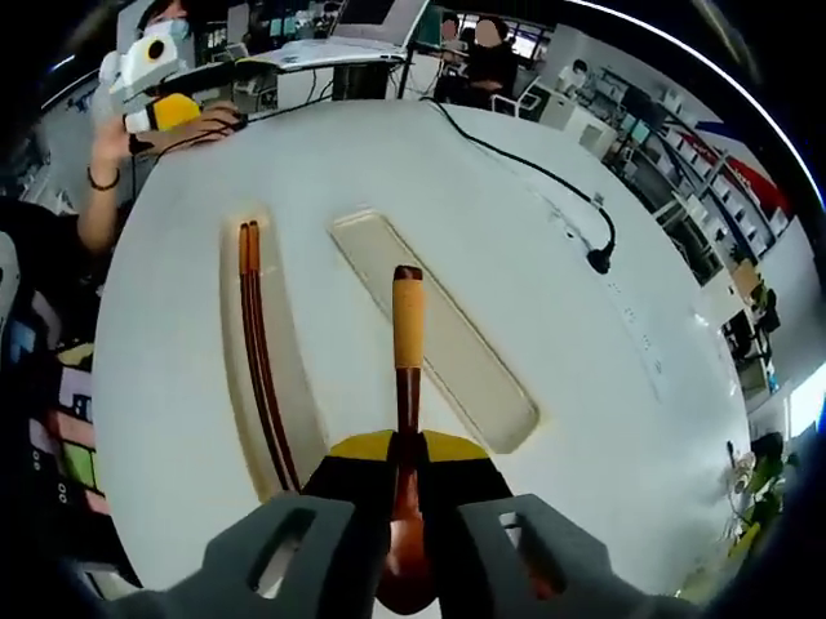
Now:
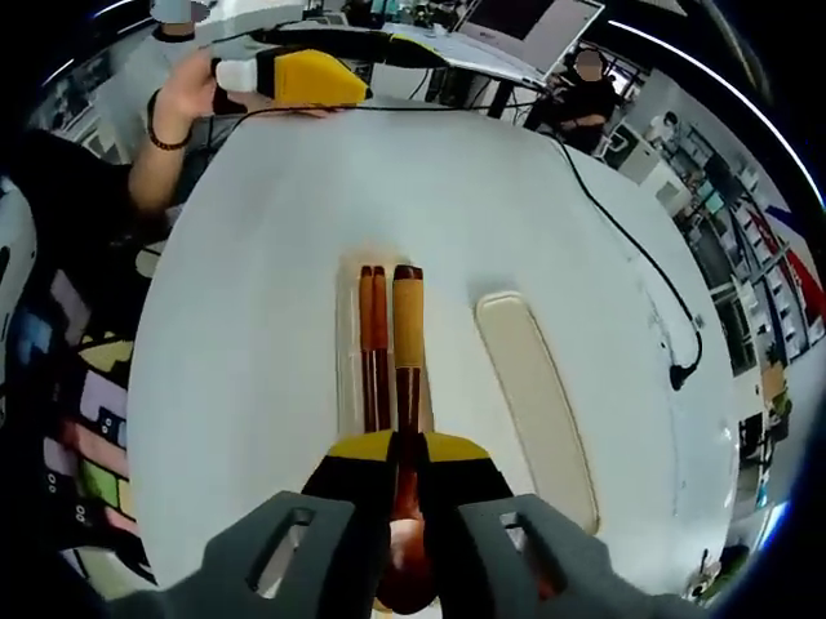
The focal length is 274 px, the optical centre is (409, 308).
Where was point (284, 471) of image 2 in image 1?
[192, 383]
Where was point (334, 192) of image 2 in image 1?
[226, 187]
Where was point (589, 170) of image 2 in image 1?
[472, 118]
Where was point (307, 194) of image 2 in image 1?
[207, 193]
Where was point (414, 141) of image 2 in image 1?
[292, 134]
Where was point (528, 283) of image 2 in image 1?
[387, 204]
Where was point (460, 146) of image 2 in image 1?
[332, 127]
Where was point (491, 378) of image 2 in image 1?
[351, 277]
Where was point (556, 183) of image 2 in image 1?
[429, 133]
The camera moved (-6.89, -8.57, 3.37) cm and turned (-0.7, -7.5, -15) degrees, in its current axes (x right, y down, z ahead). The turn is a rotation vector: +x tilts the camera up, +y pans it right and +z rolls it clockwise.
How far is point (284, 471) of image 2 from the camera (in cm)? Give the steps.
Match in image 1: (192, 383)
Lens distortion: too large to triangulate
Depth by eye ~ 13.1 cm
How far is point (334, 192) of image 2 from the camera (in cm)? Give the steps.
Match in image 1: (226, 187)
Lens distortion: too large to triangulate
Depth by eye ~ 23.9 cm
